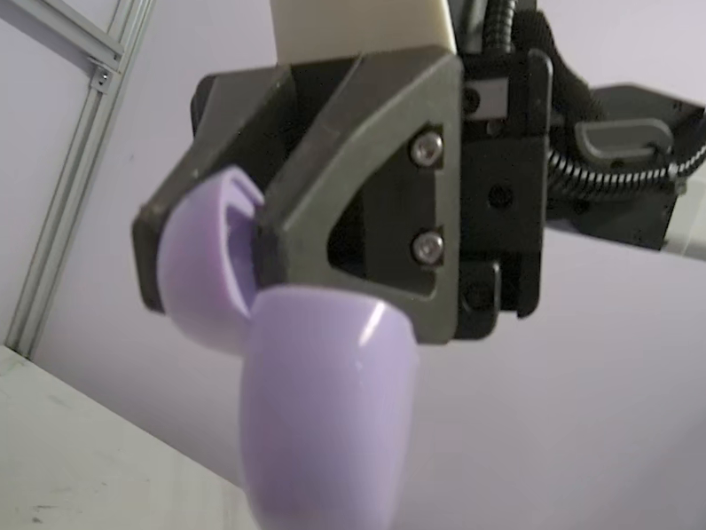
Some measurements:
farther of the point at [640, 374] and the point at [653, 120] = the point at [640, 374]
the point at [498, 124] range from camera = 0.17 m
farther target (the point at [224, 19], the point at [210, 140]) = the point at [224, 19]
